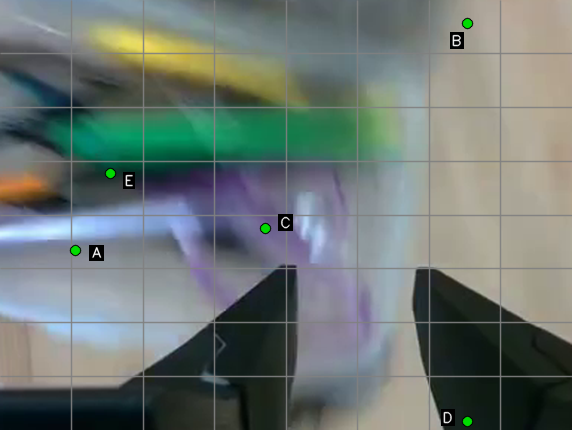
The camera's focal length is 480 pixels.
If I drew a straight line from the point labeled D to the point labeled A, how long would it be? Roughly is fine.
18 cm
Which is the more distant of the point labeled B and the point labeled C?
The point labeled B
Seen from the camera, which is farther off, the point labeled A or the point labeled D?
The point labeled A
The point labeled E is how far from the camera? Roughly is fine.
21 cm
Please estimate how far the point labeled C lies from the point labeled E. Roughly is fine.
7 cm
